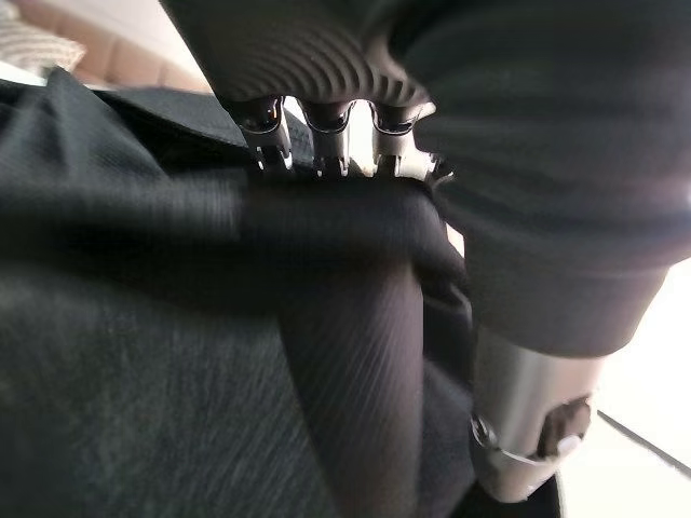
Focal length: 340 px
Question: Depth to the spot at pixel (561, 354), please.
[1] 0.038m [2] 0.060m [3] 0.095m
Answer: [2] 0.060m

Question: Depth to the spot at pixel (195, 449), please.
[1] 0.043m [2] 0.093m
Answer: [2] 0.093m

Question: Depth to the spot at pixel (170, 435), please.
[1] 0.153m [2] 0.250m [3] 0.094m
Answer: [3] 0.094m

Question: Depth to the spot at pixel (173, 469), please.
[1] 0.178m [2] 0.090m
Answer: [2] 0.090m

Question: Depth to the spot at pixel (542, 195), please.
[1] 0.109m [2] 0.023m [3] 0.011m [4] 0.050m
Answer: [4] 0.050m

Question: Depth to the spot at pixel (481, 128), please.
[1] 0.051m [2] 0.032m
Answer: [1] 0.051m

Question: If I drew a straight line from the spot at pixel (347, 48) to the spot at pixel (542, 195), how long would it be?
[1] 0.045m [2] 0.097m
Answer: [1] 0.045m

